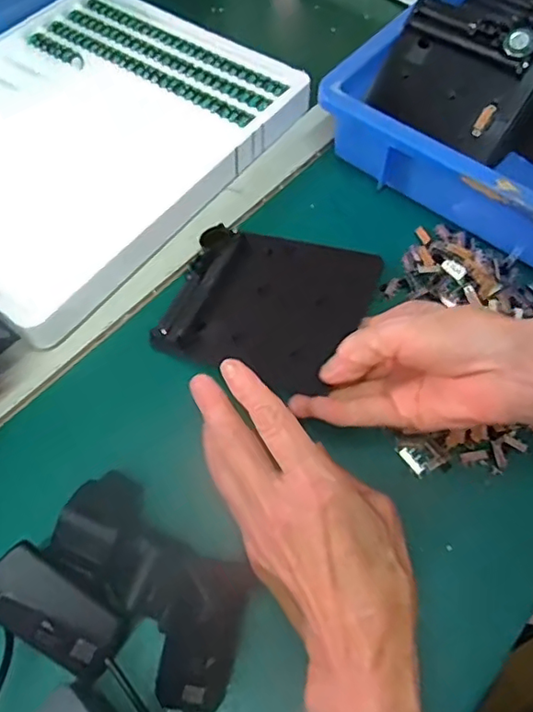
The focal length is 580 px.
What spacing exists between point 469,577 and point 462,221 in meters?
0.246

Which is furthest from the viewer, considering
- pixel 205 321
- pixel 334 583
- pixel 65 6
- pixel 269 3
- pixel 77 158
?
pixel 269 3

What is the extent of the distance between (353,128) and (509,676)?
1.387 feet

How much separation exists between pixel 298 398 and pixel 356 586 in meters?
0.103

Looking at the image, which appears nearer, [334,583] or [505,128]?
[334,583]

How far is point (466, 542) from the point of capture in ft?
1.125

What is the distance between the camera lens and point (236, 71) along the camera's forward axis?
49.5 centimetres

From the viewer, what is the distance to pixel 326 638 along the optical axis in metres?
0.283

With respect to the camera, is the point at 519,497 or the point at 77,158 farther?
the point at 77,158

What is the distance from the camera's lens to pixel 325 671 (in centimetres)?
28.3

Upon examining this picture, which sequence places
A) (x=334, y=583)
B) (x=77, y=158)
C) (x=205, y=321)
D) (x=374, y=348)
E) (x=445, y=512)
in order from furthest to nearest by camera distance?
(x=77, y=158)
(x=205, y=321)
(x=445, y=512)
(x=374, y=348)
(x=334, y=583)

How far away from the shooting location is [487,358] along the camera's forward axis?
10.90 inches

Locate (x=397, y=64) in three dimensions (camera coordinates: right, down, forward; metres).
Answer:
(0.103, -0.231, 0.430)

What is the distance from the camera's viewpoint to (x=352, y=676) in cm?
27.6

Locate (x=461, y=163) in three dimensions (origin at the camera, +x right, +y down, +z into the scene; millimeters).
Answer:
(131, -131, 377)

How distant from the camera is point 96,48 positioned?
51.9 centimetres

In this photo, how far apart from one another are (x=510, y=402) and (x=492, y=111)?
24.4cm

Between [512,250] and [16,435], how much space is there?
0.371 meters

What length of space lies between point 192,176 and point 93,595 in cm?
28.5

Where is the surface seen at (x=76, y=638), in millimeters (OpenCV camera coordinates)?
(-91, 131, 294)

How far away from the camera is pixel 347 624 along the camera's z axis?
0.279 metres

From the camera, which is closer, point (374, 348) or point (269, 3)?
point (374, 348)

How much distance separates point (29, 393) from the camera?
0.391 metres
